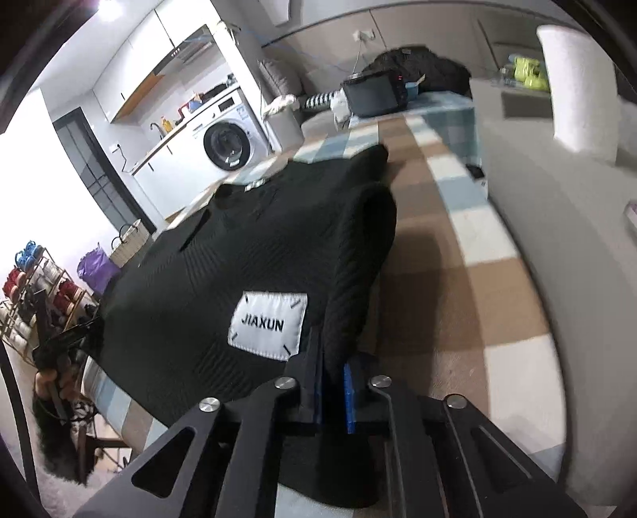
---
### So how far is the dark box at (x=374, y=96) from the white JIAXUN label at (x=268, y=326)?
106.8 centimeters

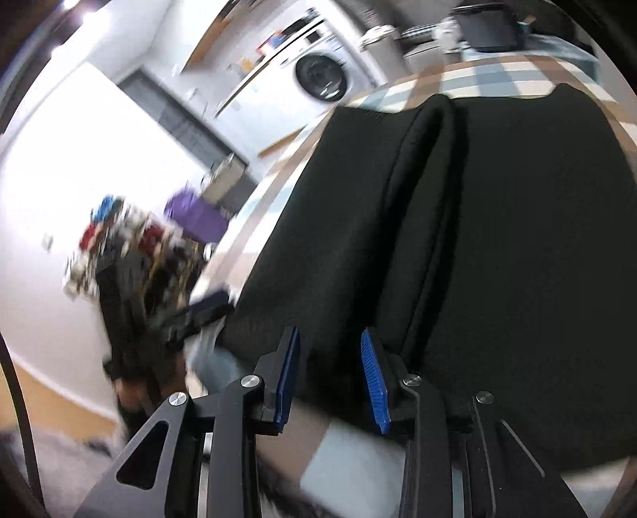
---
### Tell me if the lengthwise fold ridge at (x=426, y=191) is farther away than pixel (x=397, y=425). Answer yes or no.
yes

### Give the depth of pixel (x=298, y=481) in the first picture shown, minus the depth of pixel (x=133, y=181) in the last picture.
-123.3 centimeters

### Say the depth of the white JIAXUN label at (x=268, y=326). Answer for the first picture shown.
15.6 centimeters

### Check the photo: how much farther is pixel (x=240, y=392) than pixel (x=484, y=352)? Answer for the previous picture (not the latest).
2.6 centimeters

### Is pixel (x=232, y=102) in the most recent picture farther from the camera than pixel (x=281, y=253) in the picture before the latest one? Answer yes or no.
yes

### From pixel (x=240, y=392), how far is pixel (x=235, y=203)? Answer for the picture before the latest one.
35.4 centimeters

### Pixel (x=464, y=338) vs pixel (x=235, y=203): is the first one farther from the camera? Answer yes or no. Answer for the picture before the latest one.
no

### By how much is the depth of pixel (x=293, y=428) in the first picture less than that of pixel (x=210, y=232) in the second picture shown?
146.7 centimeters

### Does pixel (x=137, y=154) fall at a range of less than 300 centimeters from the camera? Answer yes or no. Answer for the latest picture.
yes

